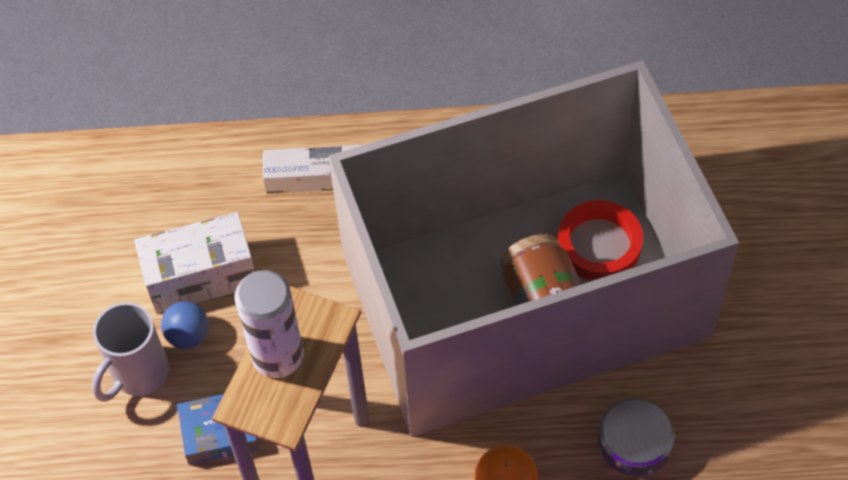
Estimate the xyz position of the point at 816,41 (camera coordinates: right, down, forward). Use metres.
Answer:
(0.782, -0.395, 3.133)

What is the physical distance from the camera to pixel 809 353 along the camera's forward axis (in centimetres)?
185.8

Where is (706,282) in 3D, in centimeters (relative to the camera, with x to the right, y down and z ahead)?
(31.3, 4.7, 174.0)

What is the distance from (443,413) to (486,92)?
139.2cm

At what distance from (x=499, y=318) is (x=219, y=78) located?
1.61 meters

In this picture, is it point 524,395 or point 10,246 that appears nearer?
point 524,395

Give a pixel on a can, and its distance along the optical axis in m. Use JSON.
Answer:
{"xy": [636, 437], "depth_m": 1.772}

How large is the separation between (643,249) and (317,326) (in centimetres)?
50.1

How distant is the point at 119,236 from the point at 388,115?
379 millimetres

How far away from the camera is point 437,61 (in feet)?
10.29

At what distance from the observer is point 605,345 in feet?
5.87

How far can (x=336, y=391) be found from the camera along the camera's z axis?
6.075 feet

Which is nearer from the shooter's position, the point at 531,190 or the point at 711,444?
the point at 711,444

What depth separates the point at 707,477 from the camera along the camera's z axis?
1.78m

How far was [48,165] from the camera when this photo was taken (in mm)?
2028

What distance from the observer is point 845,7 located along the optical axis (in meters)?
3.17

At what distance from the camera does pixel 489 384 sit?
1.77 metres

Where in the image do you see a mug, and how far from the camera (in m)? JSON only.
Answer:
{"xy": [132, 366], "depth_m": 1.790}
